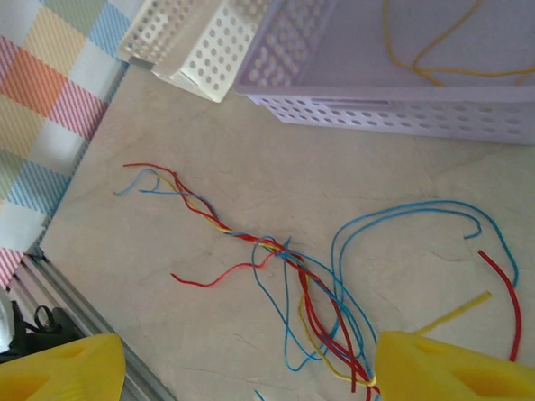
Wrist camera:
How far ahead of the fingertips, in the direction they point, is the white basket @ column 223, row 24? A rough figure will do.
It's 420 millimeters.
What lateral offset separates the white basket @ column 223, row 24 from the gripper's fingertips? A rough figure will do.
26 millimeters left, roughly.
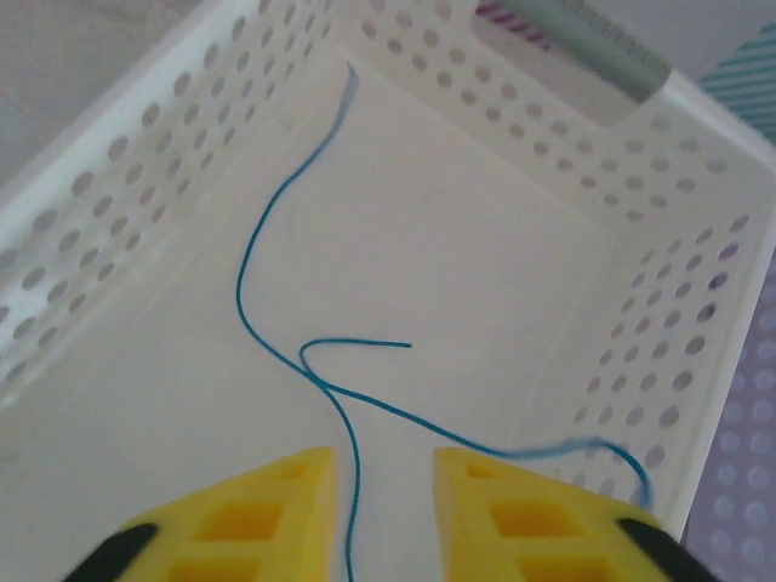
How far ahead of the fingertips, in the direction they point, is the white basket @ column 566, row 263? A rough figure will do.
It's 159 millimeters.
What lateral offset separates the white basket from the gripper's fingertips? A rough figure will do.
96 millimeters right, roughly.
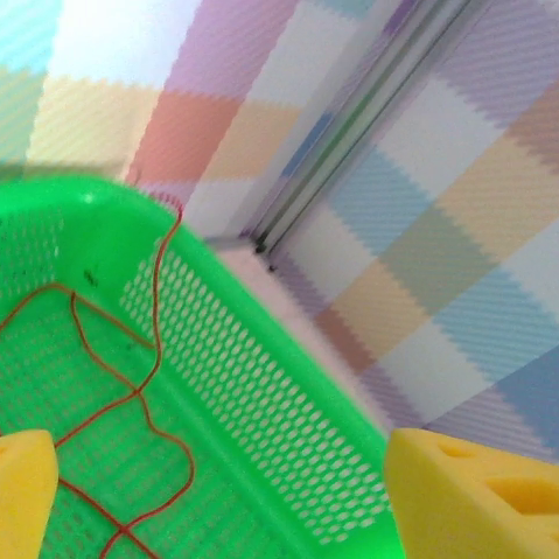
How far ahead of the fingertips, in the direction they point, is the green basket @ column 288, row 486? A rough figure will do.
It's 160 millimeters.
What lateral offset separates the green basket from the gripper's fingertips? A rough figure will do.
51 millimeters right, roughly.
